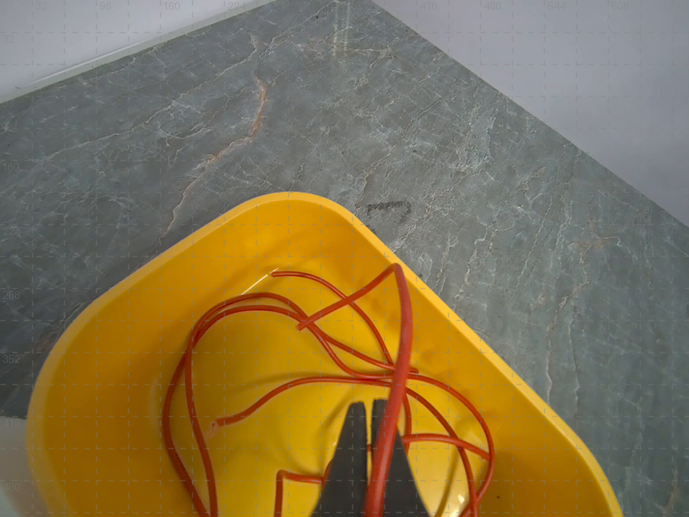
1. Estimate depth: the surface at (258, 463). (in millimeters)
171
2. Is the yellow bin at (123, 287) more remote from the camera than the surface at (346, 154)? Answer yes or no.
no
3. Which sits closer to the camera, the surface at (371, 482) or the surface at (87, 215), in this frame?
surface at (371, 482)
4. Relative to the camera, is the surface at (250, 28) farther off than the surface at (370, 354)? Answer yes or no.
yes
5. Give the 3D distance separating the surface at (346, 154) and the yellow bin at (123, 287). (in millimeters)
199
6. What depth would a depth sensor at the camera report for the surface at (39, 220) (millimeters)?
225
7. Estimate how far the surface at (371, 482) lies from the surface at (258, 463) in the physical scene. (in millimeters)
138
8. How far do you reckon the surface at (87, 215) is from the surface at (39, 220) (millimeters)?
30
